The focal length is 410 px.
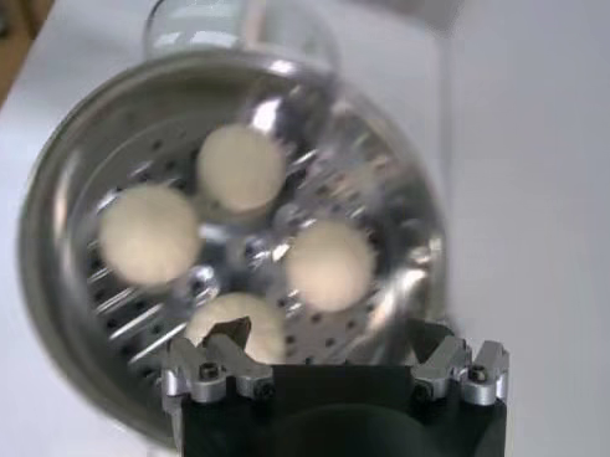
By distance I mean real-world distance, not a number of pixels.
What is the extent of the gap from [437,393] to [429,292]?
0.562 ft

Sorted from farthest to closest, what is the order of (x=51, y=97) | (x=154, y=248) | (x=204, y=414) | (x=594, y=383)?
(x=594, y=383) → (x=51, y=97) → (x=154, y=248) → (x=204, y=414)

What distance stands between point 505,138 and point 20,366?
0.717 meters

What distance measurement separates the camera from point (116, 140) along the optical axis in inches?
12.77

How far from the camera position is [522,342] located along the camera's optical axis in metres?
0.547

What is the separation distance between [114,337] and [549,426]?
1.756ft

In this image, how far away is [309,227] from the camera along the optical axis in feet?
1.106

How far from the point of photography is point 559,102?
2.356 ft

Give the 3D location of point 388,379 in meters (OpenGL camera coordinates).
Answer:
(0.033, -0.059, -0.158)

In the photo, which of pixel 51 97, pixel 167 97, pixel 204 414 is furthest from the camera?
pixel 51 97

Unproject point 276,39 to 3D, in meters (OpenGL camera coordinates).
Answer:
(-0.042, 0.281, -0.604)

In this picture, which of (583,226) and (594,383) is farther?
(583,226)

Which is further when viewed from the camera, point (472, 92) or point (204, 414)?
point (472, 92)

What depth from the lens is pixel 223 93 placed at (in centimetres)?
36.2

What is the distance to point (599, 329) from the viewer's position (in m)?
0.583

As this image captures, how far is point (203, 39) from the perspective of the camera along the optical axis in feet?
1.881

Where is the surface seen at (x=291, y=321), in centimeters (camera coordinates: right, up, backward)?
(-1.1, -7.6, -33.3)

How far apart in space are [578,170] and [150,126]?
0.679 metres

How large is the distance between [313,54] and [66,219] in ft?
1.484

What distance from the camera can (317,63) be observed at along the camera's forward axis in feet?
2.000

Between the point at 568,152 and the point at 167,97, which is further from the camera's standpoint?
the point at 568,152

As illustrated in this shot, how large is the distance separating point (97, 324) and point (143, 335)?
0.033 m

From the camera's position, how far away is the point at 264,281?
13.32 inches
